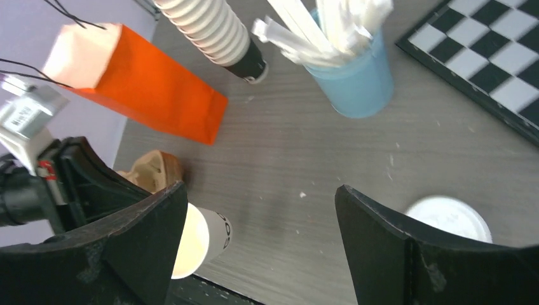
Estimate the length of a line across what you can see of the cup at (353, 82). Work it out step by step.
True size ≈ 9.2 cm
Edges: (327, 95), (388, 67)
Apparent size = √((388 - 327)² + (95 - 67)²) = 67 px
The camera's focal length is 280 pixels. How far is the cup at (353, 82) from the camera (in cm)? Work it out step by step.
Distance from the camera = focal length · true size / apparent size = 280 · 9.2 / 67 = 38.4 cm
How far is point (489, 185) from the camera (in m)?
0.353
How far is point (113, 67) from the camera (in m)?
0.400
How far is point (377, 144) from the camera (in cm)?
43.5
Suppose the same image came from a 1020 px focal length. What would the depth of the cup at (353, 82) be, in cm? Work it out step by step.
Distance from the camera = focal length · true size / apparent size = 1020 · 9.2 / 67 = 140.1 cm
